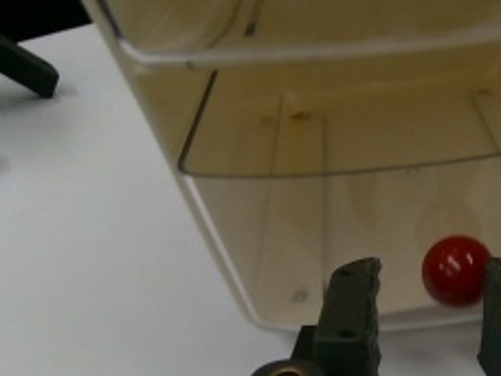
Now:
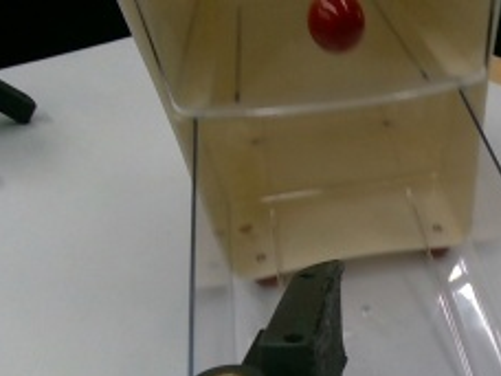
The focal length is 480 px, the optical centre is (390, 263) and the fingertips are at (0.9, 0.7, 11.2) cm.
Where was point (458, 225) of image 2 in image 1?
out of view
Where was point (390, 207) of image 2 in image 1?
[499, 218]
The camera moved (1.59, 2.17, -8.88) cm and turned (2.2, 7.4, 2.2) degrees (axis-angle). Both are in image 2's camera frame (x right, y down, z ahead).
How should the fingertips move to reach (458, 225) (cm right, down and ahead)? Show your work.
In image 1: out of view, so can't triangulate
Depth by eye ≈ 26.2 cm
Right of the camera = (x - centre x) * depth / focal length = (458 - 390) * 26.2 / 480 = 3.7 cm
Down from the camera = (y - centre y) * depth / focal length = (225 - 263) * 26.2 / 480 = -2.1 cm
From the fingertips = (right, down, depth) - fingertips = (3.7, -2.1, 26.2) - (0.9, 0.7, 11.2) = (2.8, -2.8, 15.0) cm
Between the fingers? no
